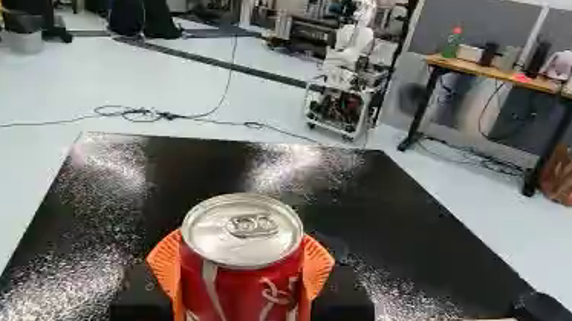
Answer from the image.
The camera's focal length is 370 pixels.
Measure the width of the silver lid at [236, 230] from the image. The estimated width of the silver lid at [236, 230] is 5.8 cm.
